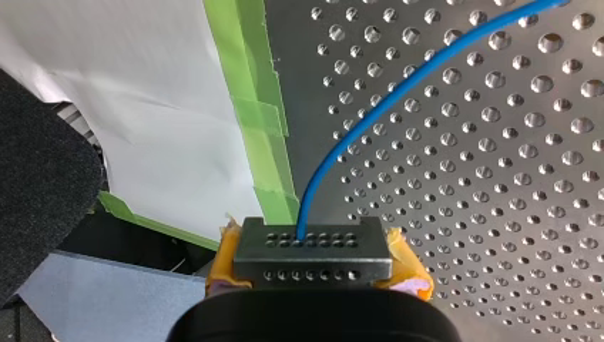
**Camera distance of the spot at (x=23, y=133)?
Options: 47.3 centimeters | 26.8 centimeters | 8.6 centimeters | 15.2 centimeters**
47.3 centimeters

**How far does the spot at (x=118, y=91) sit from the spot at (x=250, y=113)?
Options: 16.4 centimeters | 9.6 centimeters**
16.4 centimeters

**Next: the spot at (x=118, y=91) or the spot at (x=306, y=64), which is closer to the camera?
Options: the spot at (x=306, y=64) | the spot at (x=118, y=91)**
the spot at (x=306, y=64)

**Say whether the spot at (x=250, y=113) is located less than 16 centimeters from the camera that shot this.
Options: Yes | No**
No

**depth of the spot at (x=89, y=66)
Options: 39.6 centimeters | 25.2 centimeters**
39.6 centimeters

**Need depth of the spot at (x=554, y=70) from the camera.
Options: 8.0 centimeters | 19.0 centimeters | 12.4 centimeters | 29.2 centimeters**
19.0 centimeters

